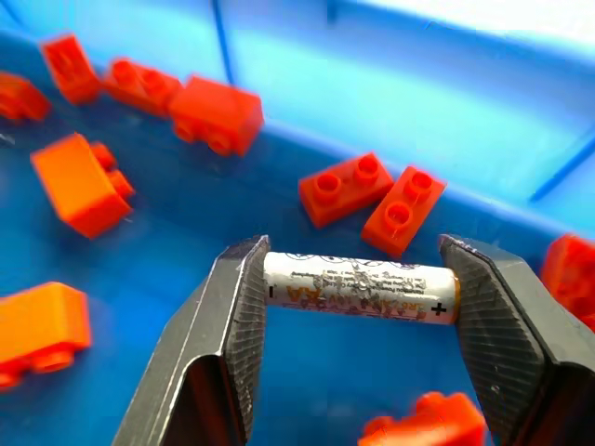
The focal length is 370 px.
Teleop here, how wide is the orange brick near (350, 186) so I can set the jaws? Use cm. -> 1.9
